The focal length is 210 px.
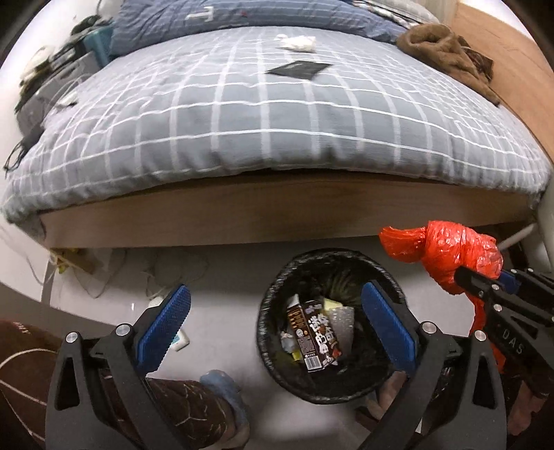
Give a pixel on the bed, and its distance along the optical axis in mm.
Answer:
(277, 114), 188 mm

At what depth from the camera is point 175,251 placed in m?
0.67

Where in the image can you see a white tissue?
(298, 42)

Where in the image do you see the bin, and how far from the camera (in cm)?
(332, 325), 43.7 cm

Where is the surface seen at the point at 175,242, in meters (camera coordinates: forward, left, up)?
(0.387, 0.196, -0.029)

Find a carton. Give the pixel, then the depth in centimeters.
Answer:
(317,339), 41.0 centimeters

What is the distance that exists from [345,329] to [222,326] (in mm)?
337

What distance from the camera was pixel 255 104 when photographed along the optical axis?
0.19 meters

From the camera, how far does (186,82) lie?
0.663ft

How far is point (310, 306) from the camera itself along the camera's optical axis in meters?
0.45

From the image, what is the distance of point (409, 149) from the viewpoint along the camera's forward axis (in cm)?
19.6

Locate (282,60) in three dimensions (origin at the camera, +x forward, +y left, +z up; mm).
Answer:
(263, -13, 267)

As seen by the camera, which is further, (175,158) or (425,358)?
(175,158)

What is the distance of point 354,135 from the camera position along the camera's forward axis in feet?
0.63

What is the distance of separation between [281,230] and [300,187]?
11.7 centimetres

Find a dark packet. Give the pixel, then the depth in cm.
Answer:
(298, 69), 22.5 cm

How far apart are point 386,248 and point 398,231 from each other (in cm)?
2.1

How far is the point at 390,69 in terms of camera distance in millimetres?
286

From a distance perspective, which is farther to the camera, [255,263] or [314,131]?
[255,263]

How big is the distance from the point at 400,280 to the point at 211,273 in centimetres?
61.3

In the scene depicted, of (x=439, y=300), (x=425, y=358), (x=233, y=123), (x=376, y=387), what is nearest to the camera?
(x=425, y=358)

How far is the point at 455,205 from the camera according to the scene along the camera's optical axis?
0.32 meters
